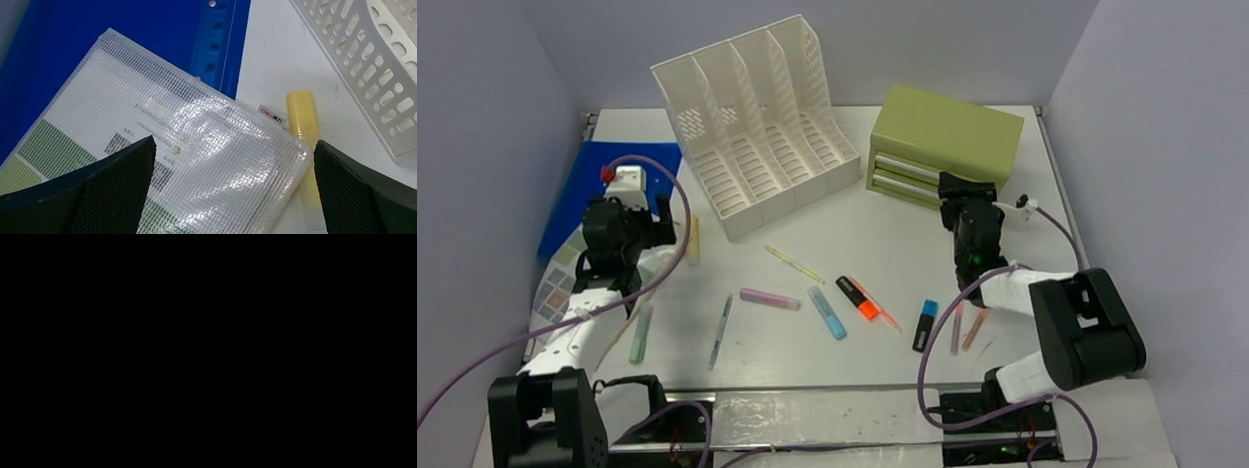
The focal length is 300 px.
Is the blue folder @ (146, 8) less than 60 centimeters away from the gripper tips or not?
Yes
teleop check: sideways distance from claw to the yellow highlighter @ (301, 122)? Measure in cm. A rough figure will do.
5 centimeters to the right
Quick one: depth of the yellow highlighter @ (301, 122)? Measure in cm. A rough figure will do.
Roughly 26 centimeters
